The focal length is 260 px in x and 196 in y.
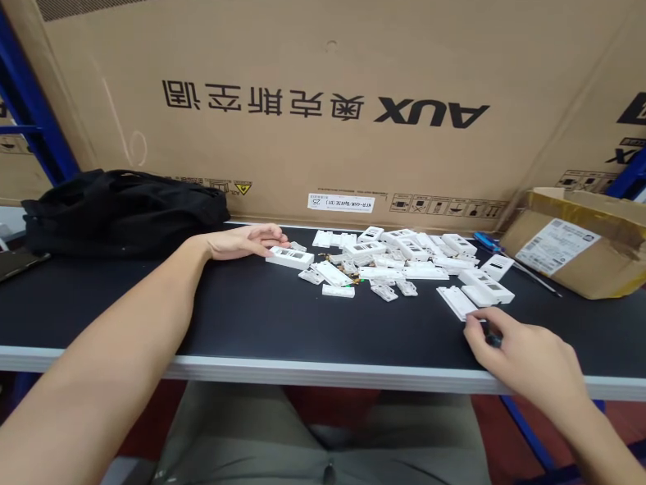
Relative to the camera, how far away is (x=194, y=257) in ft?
1.206

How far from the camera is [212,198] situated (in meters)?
0.452

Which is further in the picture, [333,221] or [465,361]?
[333,221]

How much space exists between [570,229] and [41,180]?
103.7 cm

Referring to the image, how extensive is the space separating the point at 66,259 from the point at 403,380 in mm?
547

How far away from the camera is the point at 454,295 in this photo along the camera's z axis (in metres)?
0.408

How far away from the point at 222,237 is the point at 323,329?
0.766 feet

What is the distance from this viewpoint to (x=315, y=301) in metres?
0.368

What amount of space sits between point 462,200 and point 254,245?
17.95 inches

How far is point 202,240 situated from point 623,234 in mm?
617

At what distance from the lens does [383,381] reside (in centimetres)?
28.6

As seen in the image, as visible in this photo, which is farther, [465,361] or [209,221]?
[209,221]

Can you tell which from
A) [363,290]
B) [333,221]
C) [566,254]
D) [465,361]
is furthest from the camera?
[333,221]

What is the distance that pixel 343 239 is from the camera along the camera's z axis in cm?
54.9

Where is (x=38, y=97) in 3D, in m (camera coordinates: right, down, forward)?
(-0.486, -0.327, 0.424)

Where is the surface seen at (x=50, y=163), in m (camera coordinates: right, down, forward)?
(-0.519, -0.201, 0.480)

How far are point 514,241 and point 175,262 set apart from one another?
62.1 centimetres

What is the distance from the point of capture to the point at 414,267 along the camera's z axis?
467mm

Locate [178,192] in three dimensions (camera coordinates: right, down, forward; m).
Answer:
(-0.238, -0.110, 0.419)

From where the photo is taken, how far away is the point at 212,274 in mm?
411

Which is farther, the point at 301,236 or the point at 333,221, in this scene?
the point at 333,221

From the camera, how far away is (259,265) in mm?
442

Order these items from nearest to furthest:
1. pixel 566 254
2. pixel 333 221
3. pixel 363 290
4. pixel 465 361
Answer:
pixel 465 361, pixel 363 290, pixel 566 254, pixel 333 221
